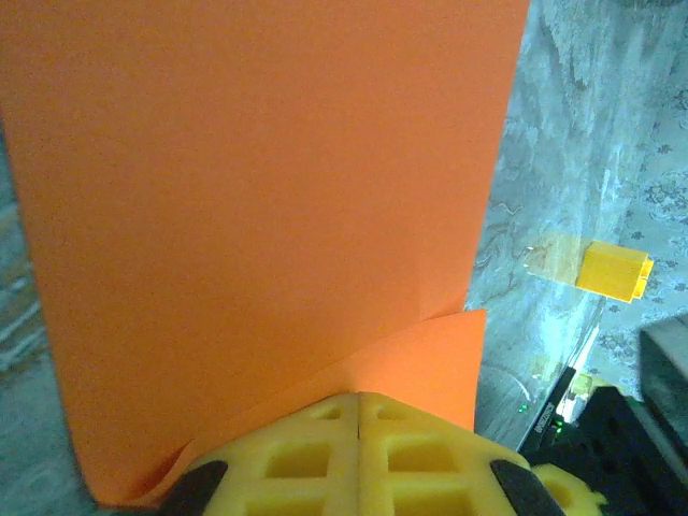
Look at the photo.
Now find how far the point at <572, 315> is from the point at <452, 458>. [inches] 13.9
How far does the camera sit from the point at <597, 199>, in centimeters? 29.6
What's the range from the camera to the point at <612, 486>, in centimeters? 14.3
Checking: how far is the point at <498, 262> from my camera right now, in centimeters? 15.7
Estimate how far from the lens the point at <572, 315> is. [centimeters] 36.7
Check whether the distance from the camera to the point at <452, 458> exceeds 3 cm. yes
